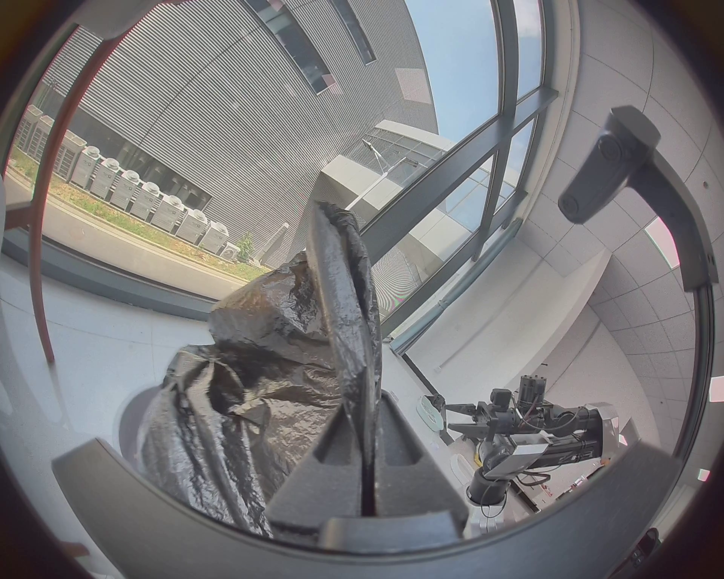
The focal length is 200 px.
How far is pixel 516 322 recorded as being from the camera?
8.161 feet

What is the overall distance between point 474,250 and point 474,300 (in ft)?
3.121

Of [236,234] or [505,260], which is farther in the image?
[505,260]

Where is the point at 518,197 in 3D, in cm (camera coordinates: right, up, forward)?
(210.7, 124.3, 204.5)

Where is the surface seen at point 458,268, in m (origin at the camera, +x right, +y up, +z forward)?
(1.195, 0.271, 2.266)

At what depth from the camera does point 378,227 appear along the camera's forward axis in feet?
3.181

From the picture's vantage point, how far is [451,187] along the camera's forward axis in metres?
0.894

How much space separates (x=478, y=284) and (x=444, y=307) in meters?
0.738

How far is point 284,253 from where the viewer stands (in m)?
0.808

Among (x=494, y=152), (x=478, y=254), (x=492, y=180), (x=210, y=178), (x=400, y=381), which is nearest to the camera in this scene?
(x=210, y=178)

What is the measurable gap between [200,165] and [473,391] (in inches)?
137.07

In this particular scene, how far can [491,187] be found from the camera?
1411 millimetres

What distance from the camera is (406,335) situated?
290.1 centimetres

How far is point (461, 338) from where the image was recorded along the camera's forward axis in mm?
2812

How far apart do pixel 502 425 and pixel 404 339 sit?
2.682 m

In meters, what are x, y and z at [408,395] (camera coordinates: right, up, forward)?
(0.504, -1.146, 1.953)

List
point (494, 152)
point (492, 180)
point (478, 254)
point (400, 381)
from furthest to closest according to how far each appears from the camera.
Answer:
point (478, 254) > point (400, 381) > point (492, 180) > point (494, 152)

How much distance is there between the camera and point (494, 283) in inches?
108.89

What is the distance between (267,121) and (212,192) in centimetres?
26.8

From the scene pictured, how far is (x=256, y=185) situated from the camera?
55.0 centimetres

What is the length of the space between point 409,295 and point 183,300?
2116 mm

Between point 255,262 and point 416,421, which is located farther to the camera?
point 416,421

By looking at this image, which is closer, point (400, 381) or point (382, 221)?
point (382, 221)
